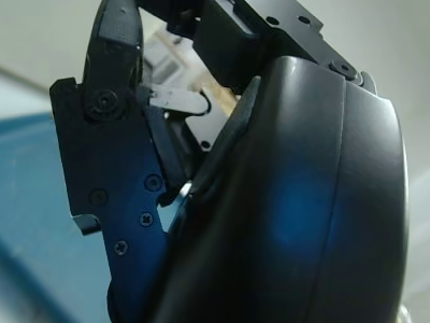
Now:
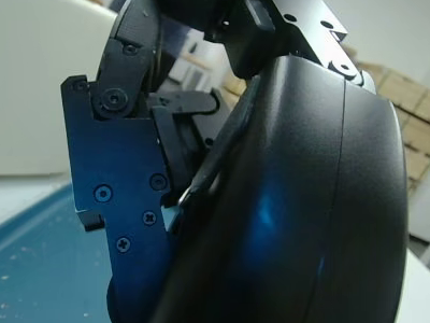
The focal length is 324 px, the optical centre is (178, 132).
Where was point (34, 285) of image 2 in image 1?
[38, 180]
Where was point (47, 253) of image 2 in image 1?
[49, 157]
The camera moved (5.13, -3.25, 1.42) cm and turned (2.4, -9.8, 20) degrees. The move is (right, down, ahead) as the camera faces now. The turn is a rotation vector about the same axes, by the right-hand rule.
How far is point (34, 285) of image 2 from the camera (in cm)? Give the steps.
Same point in image 1: (38, 180)
Lens distortion: small
With the camera's turn undone = (38, 180) rotated by (-2.4, 9.8, -20) degrees = (123, 225)
Parallax in x = 123 - 34 = 89 px
Pixels from centre = 123 - 178 = -55 px
Depth = (focal length * move right - pixels from centre * move ahead) / parallax = (324 * 5.13 - (-55) * 1.42) / 89 = (1662.12 - (-78.1)) / 89 = 1740.22 / 89 = 19.6 cm
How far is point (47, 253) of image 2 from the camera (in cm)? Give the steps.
Same point in image 1: (49, 157)
Lens distortion: small
With the camera's turn undone = (49, 157) rotated by (-2.4, 9.8, -20) degrees = (126, 201)
Parallax in x = 126 - 47 = 79 px
Pixels from centre = 126 - 178 = -52 px
Depth = (focal length * move right - pixels from centre * move ahead) / parallax = (324 * 5.13 - (-52) * 1.42) / 79 = (1662.12 - (-73.84)) / 79 = 1735.96 / 79 = 22.0 cm
